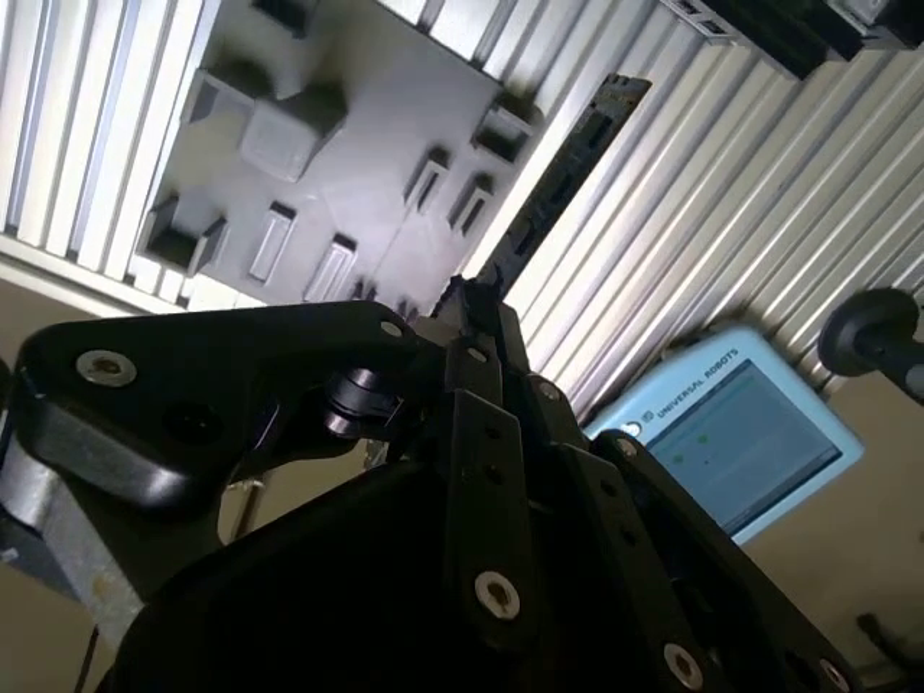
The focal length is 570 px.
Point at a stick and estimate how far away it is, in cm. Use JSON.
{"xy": [571, 160], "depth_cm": 15.2}
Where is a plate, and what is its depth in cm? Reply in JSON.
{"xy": [348, 130], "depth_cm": 37.3}
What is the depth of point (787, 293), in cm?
45.8
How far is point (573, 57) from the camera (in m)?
0.365
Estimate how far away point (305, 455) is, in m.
0.101
